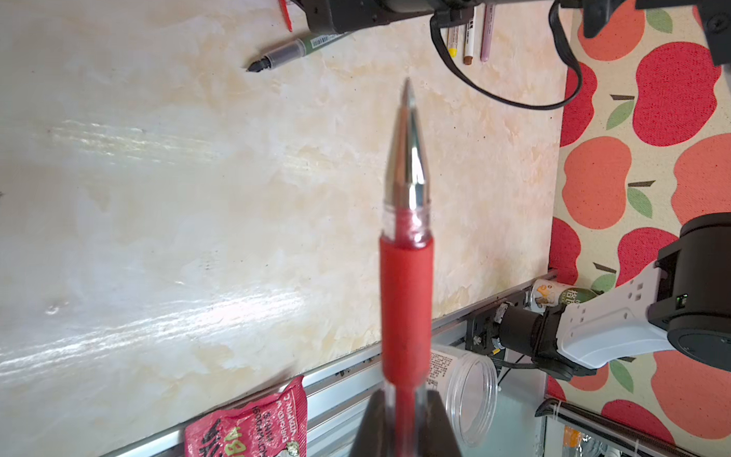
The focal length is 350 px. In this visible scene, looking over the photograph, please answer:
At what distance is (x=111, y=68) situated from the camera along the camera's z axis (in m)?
0.191

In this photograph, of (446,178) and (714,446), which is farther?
(714,446)

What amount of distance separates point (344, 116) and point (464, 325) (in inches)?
13.10

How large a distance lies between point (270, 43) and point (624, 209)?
2.441ft

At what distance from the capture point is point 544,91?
603mm

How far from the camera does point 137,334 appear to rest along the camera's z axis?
0.713 feet

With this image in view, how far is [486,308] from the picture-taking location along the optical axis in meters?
0.518

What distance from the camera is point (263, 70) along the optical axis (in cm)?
24.4

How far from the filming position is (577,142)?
726 millimetres

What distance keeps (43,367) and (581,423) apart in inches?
35.02

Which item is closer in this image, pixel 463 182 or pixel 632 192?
pixel 463 182

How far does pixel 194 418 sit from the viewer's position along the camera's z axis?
24.8 cm

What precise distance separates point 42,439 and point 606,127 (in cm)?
88.5

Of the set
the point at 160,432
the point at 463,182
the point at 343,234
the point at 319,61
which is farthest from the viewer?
the point at 463,182

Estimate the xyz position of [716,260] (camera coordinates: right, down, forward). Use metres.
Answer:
(0.249, 0.022, 0.222)

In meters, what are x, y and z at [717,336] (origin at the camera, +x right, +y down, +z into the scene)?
(0.235, 0.068, 0.212)

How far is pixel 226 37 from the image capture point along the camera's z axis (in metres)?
0.225
